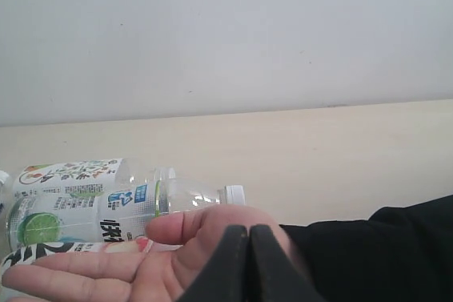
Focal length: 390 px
(1) Determine the axial distance between the fingertips and the black sleeve. Use mm. No need to be exact.
Solution: 77
(2) For the fingers to point straight at the black sleeve, how much horizontal and vertical travel is needed? Use mm. No need to be exact. Count right and up as positive.
Solution: [91, -69]
(3) What's the range from the camera to the white cap @ column 235, row 197? Use mm. No need to be exact.
Solution: 397
